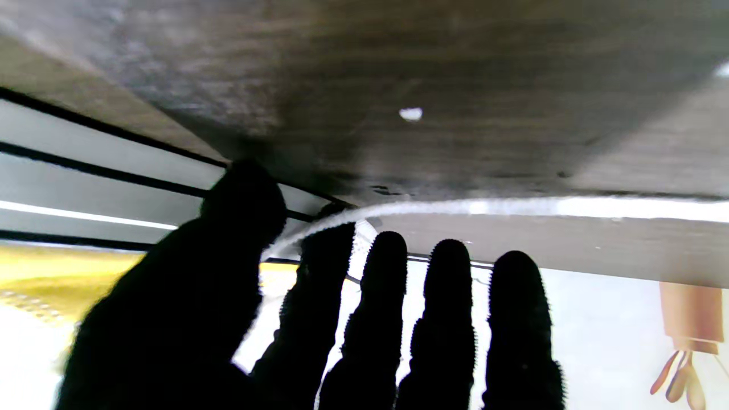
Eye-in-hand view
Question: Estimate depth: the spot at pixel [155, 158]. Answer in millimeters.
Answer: 97mm

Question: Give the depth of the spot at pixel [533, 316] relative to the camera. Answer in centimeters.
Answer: 10.0cm

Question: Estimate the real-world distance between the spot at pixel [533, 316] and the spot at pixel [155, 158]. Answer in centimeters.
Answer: 13.0cm

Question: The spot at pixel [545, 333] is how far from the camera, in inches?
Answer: 3.9in

